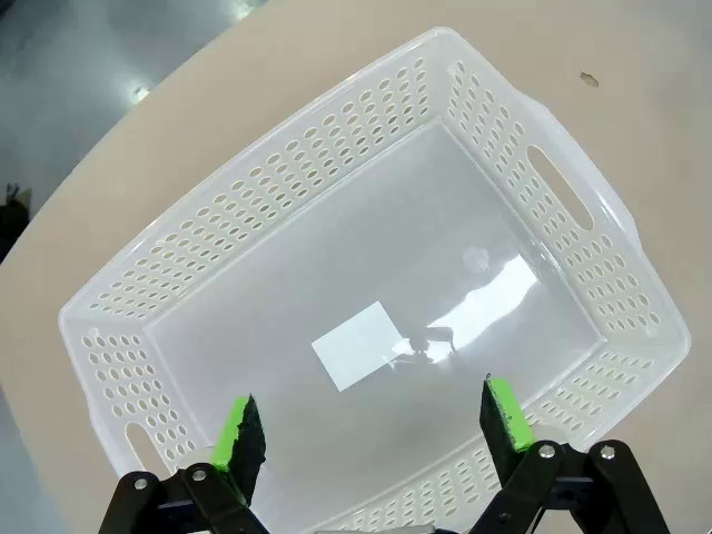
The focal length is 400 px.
Let me know the depth of the basket seen at 335,146. Round it.
=> 9in.
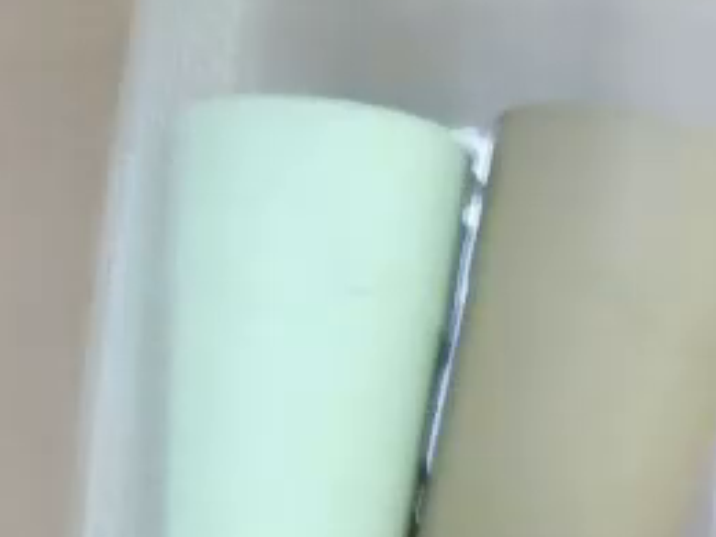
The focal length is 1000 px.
Let me know the depth of the tan cup seen at 596,441. Round it.
=> 9in.
